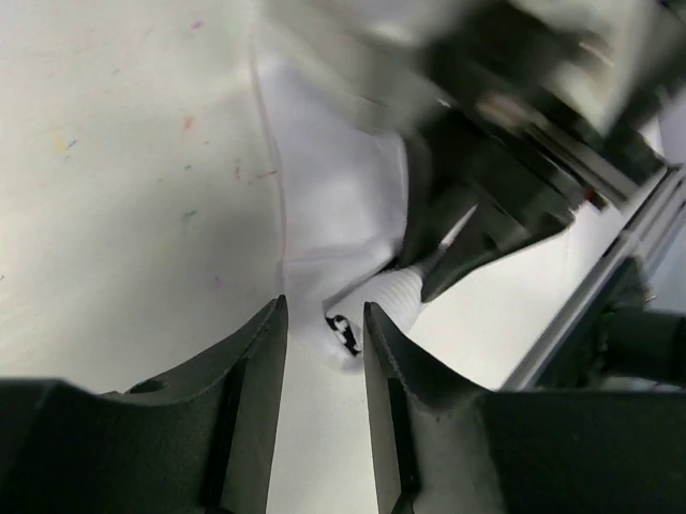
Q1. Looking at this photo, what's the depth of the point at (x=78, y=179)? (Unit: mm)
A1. The camera is 152 mm from the point at (x=78, y=179).

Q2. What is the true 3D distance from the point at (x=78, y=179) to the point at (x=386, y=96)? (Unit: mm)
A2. Around 131 mm, point to point.

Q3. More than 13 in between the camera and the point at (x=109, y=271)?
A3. no

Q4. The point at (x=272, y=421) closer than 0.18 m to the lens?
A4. yes

